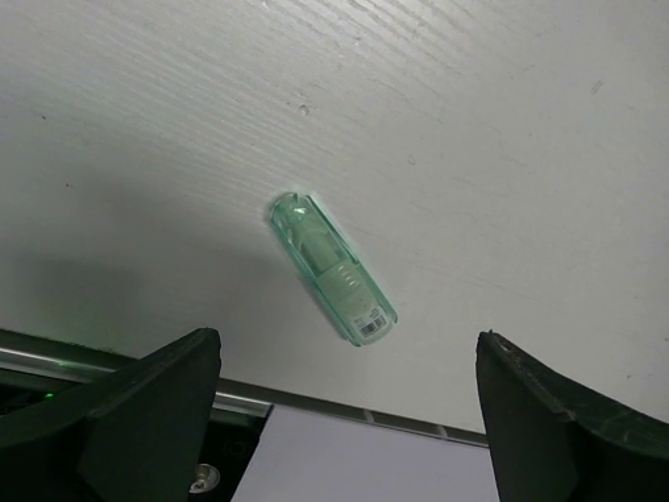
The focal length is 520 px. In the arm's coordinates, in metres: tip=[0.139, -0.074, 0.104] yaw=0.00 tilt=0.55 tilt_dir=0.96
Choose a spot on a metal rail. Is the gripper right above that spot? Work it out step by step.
Metal rail: pixel (323, 406)
Spot straight below the gripper: (285, 237)
Error right in the image ≈ 0.015 m
Error up in the image ≈ -0.102 m
Image right, in the arm's axes = (cos(yaw), sin(yaw)) = (cos(0.00), sin(0.00)) = (1.000, 0.000)
Image up, in the arm's axes = (-sin(yaw), cos(yaw)) = (0.000, 1.000)
Move = error right × image right + error up × image up = 0.015 × (1.000, 0.000) + (-0.102) × (0.000, 1.000) = (0.015, -0.102) m
Target = tip + move = (0.139, -0.074) + (0.015, -0.102) = (0.154, -0.176) m
Length of the move = √(0.015² + (-0.102)²) = 0.103 m
Lined up (within 0.02 m)? 0.103 ≥ 0.02, so no
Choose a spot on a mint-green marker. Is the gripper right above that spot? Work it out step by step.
Mint-green marker: pixel (331, 269)
Spot straight below the gripper: (285, 237)
Error right in the image ≈ 0.019 m
Error up in the image ≈ -0.016 m
Image right, in the arm's axes = (cos(yaw), sin(yaw)) = (cos(0.00), sin(0.00)) = (1.000, 0.000)
Image up, in the arm's axes = (-sin(yaw), cos(yaw)) = (0.000, 1.000)
Move = error right × image right + error up × image up = 0.019 × (1.000, 0.000) + (-0.016) × (0.000, 1.000) = (0.019, -0.016) m
Target = tip + move = (0.139, -0.074) + (0.019, -0.016) = (0.158, -0.090) m
Length of the move = √(0.019² + (-0.016)²) = 0.025 m
Lined up (within 0.02 m)? 0.025 ≥ 0.02, so no
